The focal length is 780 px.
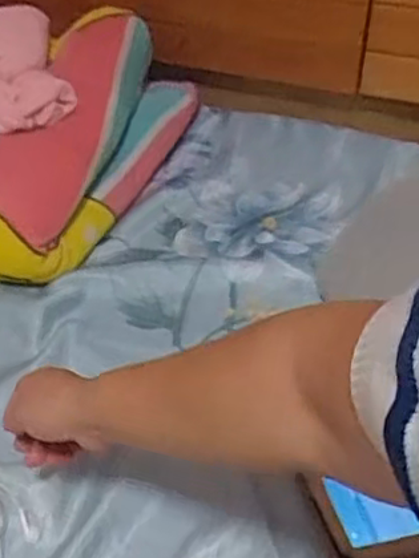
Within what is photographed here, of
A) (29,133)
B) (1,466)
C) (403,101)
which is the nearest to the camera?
(1,466)

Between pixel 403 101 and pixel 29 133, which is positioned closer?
pixel 29 133

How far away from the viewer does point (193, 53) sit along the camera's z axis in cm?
106.8

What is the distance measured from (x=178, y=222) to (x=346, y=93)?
285 mm

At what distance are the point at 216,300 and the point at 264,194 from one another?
0.194 meters

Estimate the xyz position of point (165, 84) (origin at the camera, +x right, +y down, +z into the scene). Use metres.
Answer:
(-0.061, -0.262, 1.068)

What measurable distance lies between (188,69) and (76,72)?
19.1 centimetres

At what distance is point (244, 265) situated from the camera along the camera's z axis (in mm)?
890

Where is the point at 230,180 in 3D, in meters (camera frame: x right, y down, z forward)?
(0.025, -0.125, 1.012)

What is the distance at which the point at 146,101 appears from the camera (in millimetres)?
1040

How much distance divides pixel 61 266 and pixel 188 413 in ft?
1.418

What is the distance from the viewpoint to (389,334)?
31.1 centimetres

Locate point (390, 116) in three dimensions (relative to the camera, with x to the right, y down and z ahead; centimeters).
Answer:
(22.8, -20.8, 105.5)

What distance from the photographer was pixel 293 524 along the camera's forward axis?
65.1 centimetres

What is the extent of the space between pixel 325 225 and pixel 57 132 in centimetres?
33.6

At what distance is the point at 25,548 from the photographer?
647 mm

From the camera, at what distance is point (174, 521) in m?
0.663

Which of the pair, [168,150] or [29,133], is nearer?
[29,133]

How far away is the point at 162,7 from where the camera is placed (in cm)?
106.8

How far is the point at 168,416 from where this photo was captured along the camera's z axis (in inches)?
19.01

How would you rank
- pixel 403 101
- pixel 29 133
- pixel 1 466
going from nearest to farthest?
pixel 1 466, pixel 29 133, pixel 403 101

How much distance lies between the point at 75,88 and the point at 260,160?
257mm

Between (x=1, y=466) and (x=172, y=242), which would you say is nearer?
(x=1, y=466)
